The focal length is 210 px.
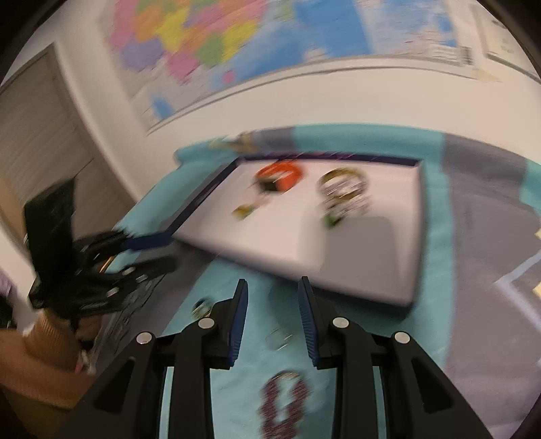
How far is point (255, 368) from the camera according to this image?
140mm

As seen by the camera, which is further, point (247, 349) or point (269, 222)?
point (269, 222)

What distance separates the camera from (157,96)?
1.478 feet

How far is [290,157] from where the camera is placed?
0.300 m

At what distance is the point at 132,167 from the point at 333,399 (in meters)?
1.352

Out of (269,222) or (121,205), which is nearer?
(269,222)

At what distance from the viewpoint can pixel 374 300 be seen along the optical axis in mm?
123

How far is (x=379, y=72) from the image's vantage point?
7.74 inches

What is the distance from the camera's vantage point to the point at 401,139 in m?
0.239

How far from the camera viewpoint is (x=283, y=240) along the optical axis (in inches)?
8.76

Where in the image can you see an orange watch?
(280, 176)

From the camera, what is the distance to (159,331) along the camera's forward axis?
0.627ft

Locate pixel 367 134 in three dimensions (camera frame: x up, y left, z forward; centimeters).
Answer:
(15.3, -14.6, 26.8)

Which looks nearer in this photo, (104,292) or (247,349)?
(104,292)

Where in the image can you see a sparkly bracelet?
(344,192)

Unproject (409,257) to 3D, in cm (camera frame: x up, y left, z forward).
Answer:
(-2.1, -12.4, 15.6)

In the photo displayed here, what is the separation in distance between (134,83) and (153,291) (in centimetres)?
68.6

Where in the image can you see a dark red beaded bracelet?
(286, 402)

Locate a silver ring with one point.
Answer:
[278,337]

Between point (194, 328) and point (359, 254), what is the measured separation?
0.509 feet

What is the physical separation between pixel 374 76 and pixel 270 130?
22.5 centimetres
